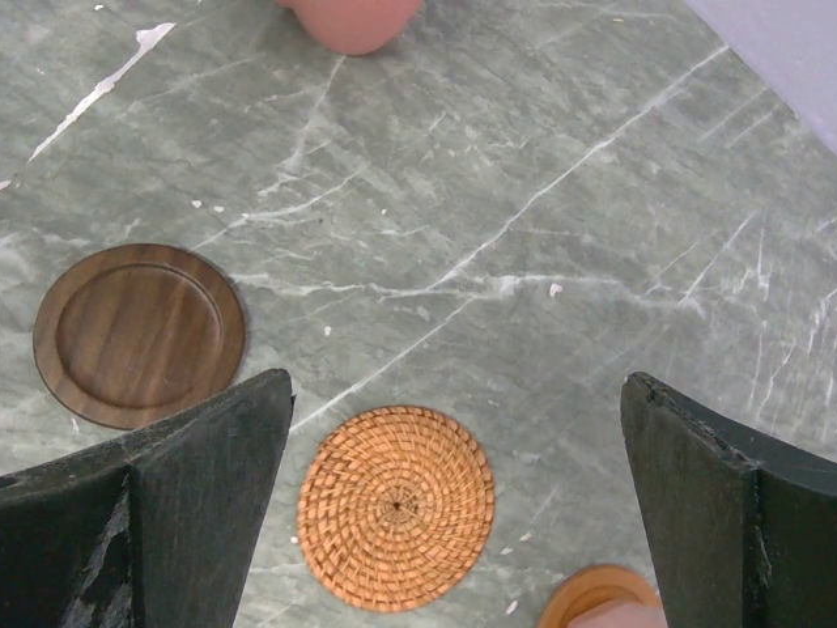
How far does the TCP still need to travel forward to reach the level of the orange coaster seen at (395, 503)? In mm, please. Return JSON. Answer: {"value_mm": 36}
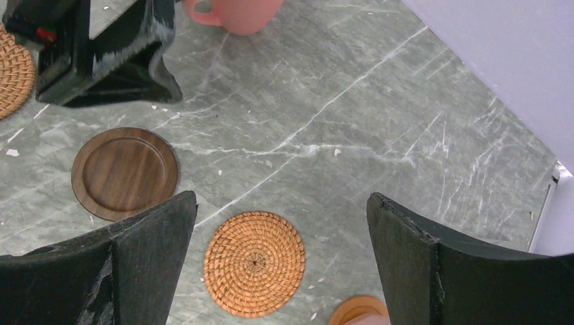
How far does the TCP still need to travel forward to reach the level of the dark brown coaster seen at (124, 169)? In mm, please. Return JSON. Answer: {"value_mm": 89}
